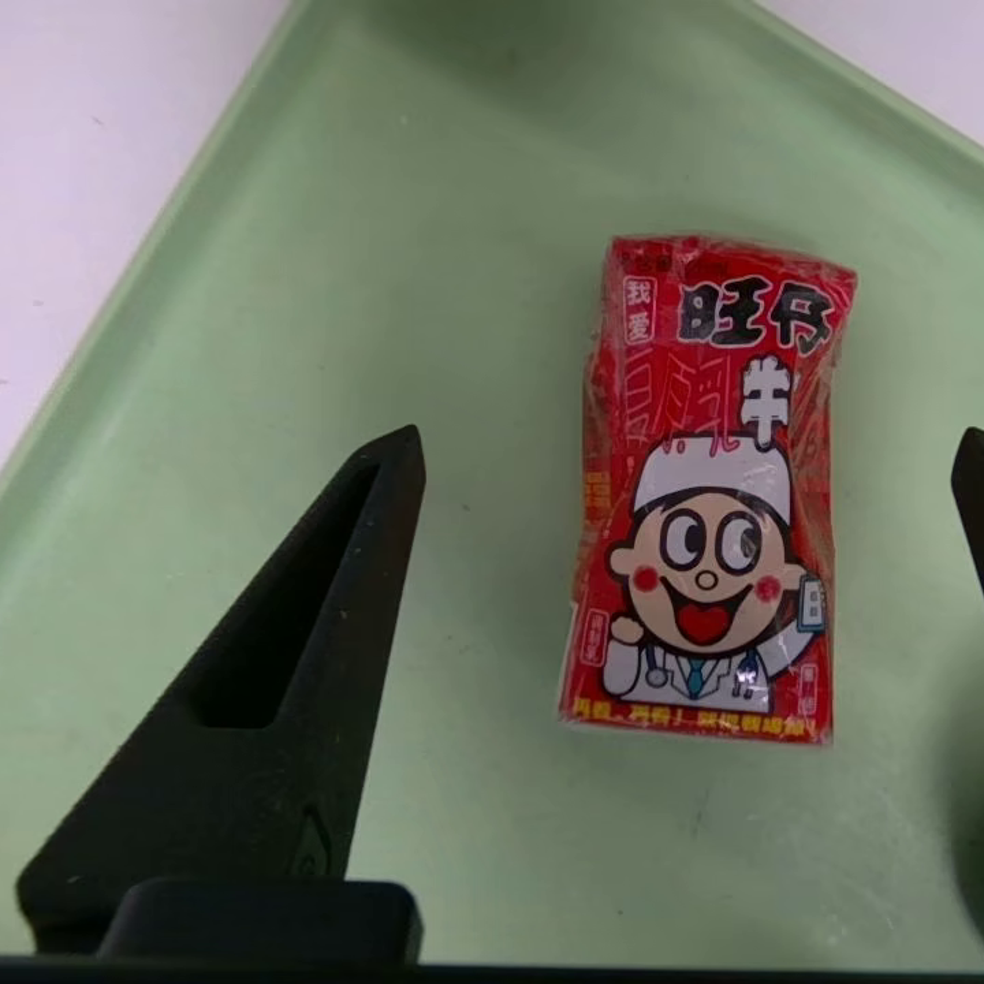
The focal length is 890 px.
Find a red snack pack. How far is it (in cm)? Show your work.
Location: (701, 592)
Edge pixels: (694, 732), (733, 242)
Span in pixels = √((733 - 694)² + (732 - 242)²) = 492 px
True span ≈ 8.5 cm
Depth = focal length × true span / span in pixels = 890 × 8.5 / 492 = 15.4 cm
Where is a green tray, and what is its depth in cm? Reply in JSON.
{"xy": [356, 298], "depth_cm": 18.7}
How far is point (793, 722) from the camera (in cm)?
14.8
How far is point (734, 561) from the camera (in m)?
0.148
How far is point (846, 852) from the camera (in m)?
0.186
